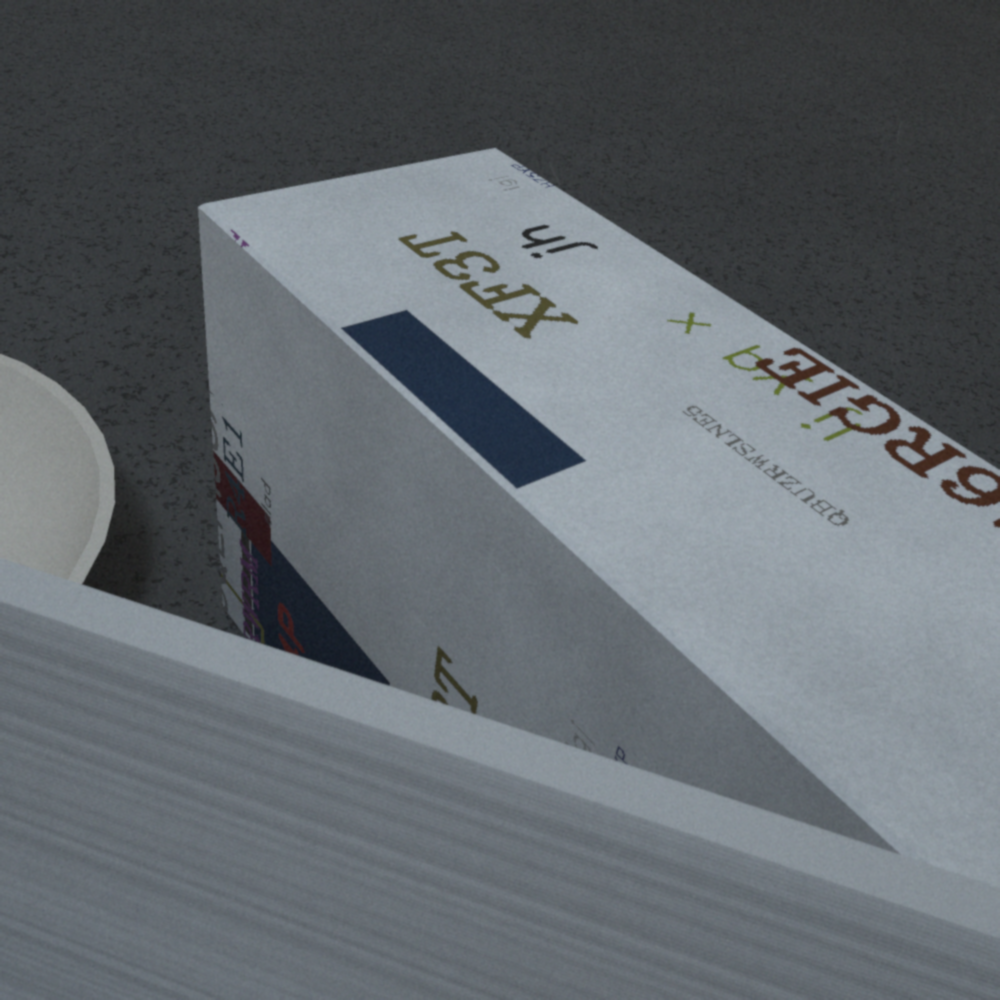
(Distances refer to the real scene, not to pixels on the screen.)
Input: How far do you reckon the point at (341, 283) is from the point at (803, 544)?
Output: around 8.5 cm
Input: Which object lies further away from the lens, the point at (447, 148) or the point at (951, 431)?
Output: the point at (447, 148)
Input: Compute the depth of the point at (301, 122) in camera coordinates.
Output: around 48.7 cm
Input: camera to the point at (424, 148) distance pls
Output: around 48.1 cm
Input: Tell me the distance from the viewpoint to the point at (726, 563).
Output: around 13.8 cm
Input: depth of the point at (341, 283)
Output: around 18.0 cm
